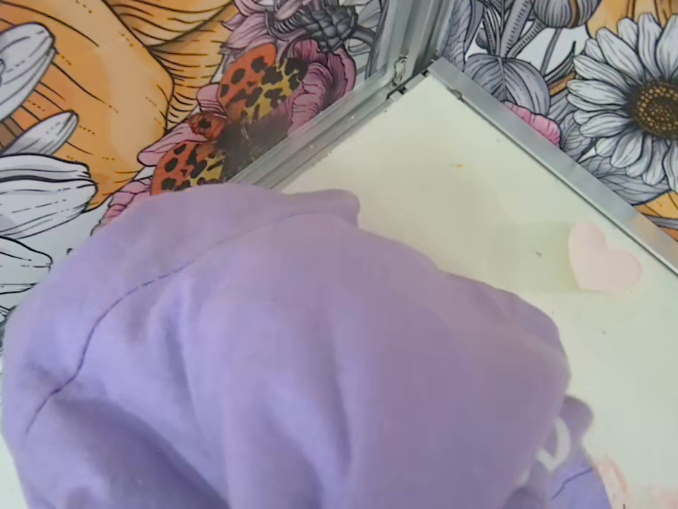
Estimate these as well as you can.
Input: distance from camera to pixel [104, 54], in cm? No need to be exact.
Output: Roughly 24 centimetres.
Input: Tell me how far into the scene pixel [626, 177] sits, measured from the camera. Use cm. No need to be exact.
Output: Pixel [626, 177] sits about 40 centimetres away.
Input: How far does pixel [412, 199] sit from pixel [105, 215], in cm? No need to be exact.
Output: Straight line: 22 centimetres.
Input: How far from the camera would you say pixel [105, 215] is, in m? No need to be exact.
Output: Close to 0.33 metres.
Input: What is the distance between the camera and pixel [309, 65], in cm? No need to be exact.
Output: Approximately 39 centimetres.
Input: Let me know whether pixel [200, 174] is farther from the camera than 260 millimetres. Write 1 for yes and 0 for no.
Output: 1
